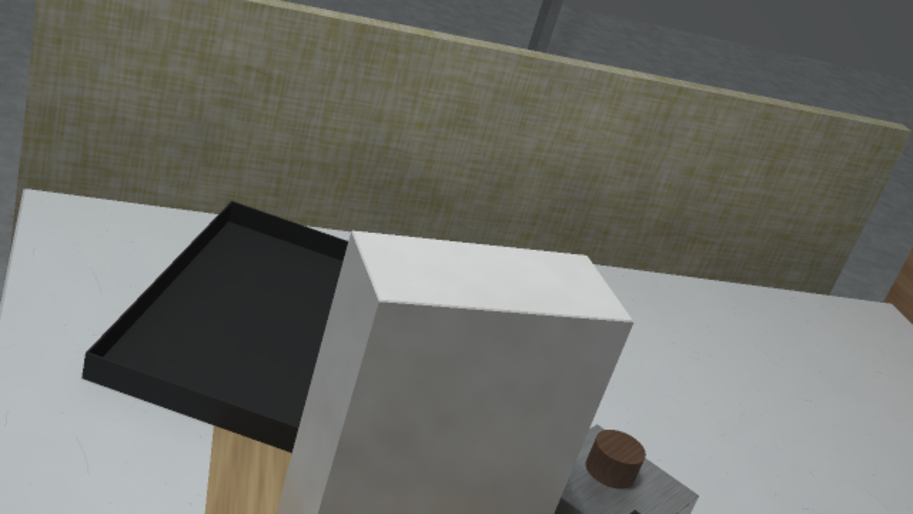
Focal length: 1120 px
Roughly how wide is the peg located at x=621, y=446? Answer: 3 centimeters
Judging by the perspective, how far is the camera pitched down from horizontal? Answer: 27°
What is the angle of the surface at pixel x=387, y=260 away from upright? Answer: 90°
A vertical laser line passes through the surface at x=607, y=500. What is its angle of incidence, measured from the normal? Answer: 0°
